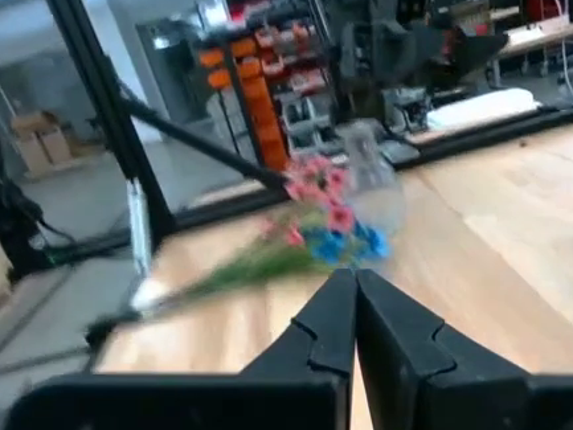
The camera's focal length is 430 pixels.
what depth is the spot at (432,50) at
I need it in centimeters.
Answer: ~38.2 cm
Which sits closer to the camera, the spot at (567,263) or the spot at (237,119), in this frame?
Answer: the spot at (567,263)
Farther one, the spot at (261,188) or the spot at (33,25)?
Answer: the spot at (33,25)
